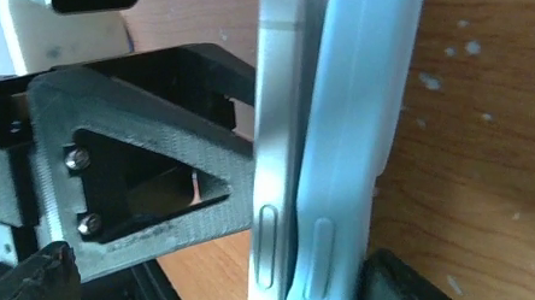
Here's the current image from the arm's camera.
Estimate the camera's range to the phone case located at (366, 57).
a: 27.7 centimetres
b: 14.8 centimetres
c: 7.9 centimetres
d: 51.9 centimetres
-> c
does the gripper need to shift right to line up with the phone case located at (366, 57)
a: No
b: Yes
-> b
